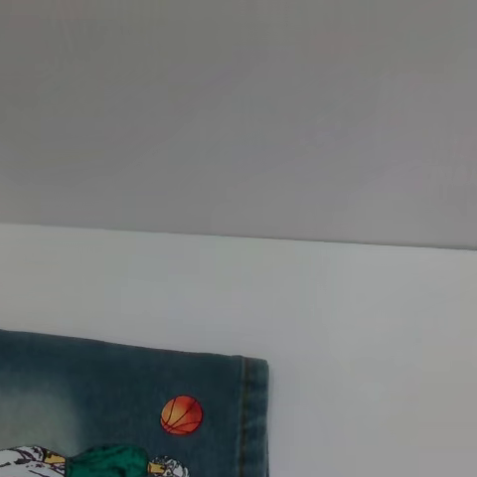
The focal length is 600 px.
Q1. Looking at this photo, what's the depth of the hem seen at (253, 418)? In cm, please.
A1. 37.9 cm

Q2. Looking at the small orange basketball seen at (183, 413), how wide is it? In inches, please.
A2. 1.1 in

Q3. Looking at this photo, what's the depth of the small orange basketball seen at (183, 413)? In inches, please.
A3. 15.1 in

